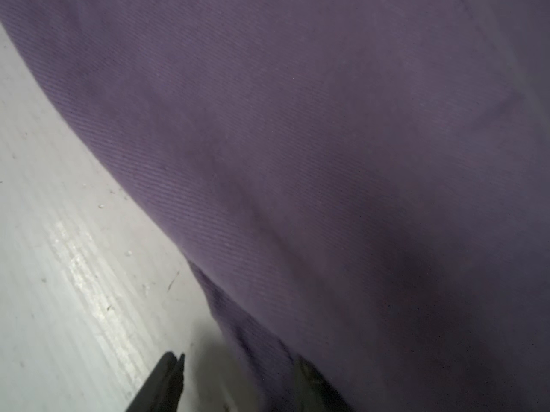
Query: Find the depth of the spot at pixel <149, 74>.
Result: Looks like 111 millimetres.
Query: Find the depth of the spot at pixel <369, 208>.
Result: Looks like 120 millimetres.
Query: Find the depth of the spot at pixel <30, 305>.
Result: Looks like 100 millimetres.
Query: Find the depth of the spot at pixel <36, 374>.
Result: Looks like 97 millimetres.
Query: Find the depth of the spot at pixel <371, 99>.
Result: Looks like 122 millimetres.
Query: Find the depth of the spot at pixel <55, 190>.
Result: Looks like 107 millimetres.
